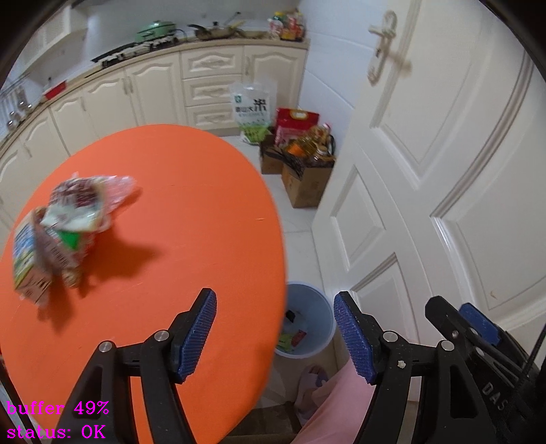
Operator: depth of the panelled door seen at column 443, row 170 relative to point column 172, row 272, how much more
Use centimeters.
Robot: 7.8 cm
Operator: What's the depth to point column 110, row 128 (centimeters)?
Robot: 115.4 cm
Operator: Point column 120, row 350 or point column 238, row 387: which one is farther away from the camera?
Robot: Point column 238, row 387
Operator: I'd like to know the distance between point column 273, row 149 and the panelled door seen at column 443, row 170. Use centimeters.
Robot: 89.5 cm
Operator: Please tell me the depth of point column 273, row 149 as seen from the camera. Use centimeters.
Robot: 104.8 cm
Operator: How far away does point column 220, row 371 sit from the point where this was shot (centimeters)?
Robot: 15.9 cm
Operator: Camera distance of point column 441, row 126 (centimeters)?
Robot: 26.2 cm
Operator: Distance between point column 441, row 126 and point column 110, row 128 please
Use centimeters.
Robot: 195.4 cm
